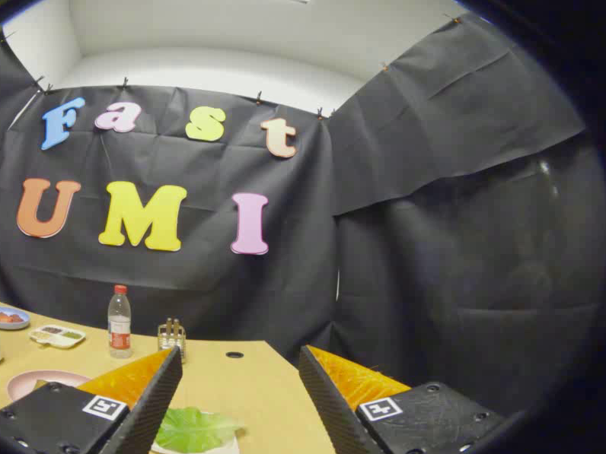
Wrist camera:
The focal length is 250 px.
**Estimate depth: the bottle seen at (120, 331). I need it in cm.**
44.2 centimetres

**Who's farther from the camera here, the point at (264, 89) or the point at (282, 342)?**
The point at (264, 89)

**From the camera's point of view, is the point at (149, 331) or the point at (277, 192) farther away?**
The point at (277, 192)

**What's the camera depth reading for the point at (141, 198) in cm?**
87.7 centimetres

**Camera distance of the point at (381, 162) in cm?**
97.1 centimetres

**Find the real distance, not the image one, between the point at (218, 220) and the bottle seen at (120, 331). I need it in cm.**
67.5 centimetres

